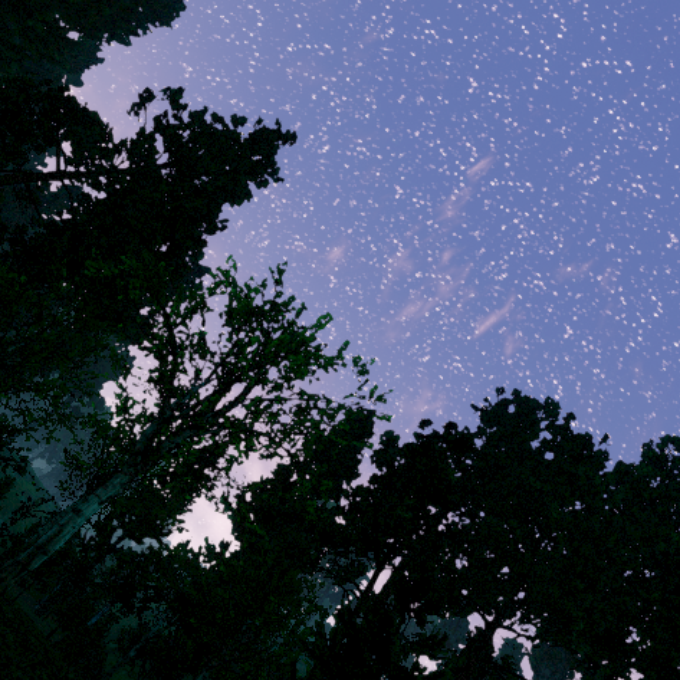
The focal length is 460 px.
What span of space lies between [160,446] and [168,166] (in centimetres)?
3075

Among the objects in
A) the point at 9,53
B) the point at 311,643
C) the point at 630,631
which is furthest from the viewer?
the point at 9,53

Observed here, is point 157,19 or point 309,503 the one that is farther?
point 157,19

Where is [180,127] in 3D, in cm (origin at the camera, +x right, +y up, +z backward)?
(-1320, 1744, -3915)

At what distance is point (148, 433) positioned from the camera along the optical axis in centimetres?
2411

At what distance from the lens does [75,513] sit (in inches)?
831

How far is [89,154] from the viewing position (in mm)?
35367

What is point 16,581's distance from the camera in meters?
19.3

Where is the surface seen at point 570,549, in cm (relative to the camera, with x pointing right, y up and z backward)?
(2047, -1881, -3980)

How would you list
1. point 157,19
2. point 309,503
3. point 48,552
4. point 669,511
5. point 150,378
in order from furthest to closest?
point 157,19
point 669,511
point 150,378
point 309,503
point 48,552

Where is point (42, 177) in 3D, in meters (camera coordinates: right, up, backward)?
(-22.87, 12.34, -36.37)

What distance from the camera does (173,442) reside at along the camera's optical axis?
970 inches

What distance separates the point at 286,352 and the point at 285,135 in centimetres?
3330

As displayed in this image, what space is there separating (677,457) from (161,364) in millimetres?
66583

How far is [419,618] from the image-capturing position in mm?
19635

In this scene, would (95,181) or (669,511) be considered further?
(669,511)

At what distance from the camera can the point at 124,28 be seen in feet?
246

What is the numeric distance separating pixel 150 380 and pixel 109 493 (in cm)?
1337

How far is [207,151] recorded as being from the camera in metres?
41.1

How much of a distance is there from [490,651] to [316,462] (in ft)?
92.6

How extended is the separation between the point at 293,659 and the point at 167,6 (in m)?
94.7

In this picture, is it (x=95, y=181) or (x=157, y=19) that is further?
(x=157, y=19)

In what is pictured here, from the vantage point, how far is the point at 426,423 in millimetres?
30929
